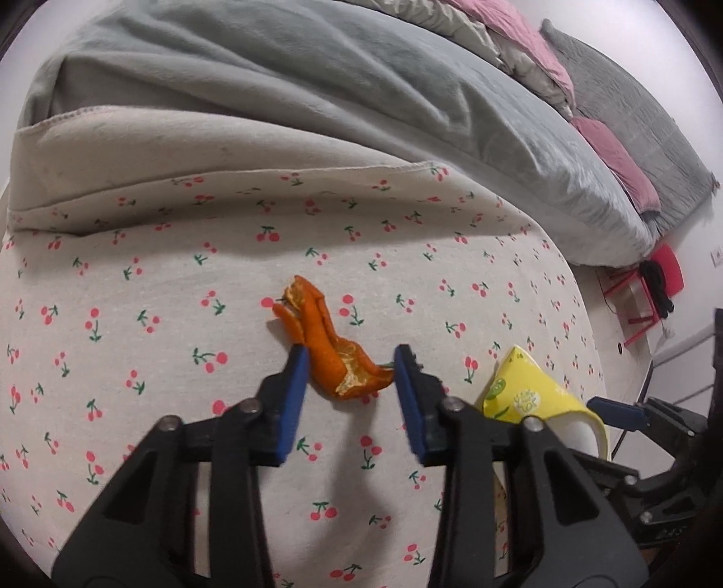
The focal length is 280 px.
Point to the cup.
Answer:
(529, 394)

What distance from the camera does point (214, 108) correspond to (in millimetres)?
104

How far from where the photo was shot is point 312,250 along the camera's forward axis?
16.4 cm

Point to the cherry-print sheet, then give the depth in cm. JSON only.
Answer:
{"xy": [136, 281], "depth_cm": 11.9}

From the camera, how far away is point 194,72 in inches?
3.41

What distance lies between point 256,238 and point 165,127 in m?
0.084

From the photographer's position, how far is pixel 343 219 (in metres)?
0.182

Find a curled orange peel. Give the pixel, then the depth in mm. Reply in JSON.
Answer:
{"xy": [330, 348], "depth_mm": 126}

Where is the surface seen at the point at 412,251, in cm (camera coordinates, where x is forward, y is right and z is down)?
(19.1, 4.4, -2.3)

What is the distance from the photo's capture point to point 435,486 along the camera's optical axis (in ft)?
0.403

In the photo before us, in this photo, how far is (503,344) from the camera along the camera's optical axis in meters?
0.182

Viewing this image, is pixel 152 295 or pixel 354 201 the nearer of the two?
pixel 152 295

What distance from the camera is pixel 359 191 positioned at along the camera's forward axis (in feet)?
0.528

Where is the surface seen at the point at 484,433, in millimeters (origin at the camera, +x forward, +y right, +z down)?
(63, 37, 41)

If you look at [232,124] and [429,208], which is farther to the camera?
[429,208]

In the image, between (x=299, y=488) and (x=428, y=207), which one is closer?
(x=299, y=488)

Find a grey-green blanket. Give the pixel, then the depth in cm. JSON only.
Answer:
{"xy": [339, 91], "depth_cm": 12.6}

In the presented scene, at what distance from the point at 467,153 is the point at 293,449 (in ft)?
0.747

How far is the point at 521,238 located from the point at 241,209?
26.6 cm

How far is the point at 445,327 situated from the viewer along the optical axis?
172 millimetres

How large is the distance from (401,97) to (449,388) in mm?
179

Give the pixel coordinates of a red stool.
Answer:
(667, 267)
